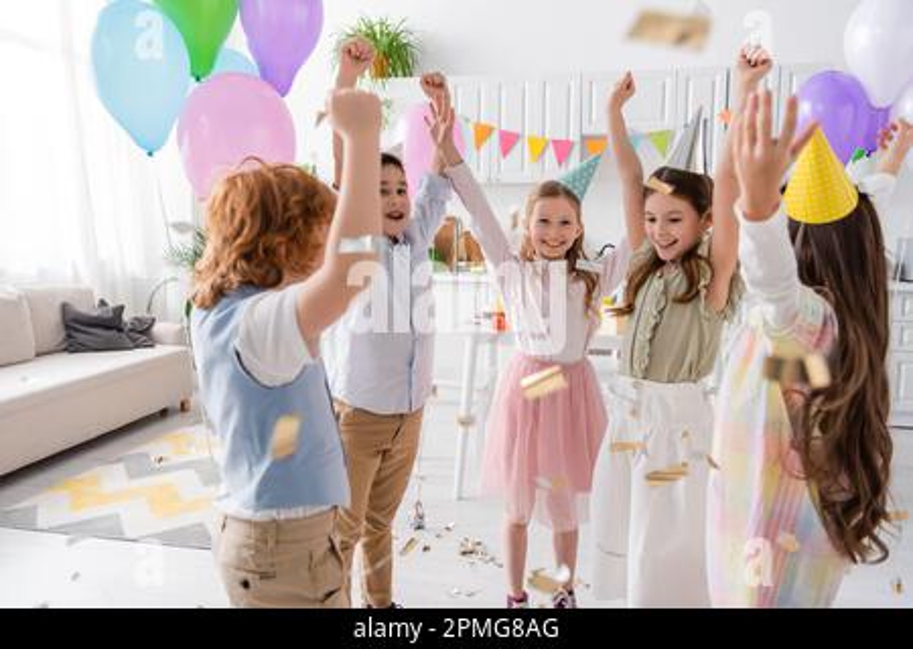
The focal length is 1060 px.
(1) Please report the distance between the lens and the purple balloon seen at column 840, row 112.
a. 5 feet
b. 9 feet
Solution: b.
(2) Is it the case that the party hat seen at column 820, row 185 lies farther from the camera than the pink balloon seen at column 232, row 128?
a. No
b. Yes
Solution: a.
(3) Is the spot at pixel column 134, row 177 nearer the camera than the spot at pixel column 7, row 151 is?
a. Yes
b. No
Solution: b.
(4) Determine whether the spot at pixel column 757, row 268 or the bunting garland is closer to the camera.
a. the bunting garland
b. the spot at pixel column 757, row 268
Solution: b.
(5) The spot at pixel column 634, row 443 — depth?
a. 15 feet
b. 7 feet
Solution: b.
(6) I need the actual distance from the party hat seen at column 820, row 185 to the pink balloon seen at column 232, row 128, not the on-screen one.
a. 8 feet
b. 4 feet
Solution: b.
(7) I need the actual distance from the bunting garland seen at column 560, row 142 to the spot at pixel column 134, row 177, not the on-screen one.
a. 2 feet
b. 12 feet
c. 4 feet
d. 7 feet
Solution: d.
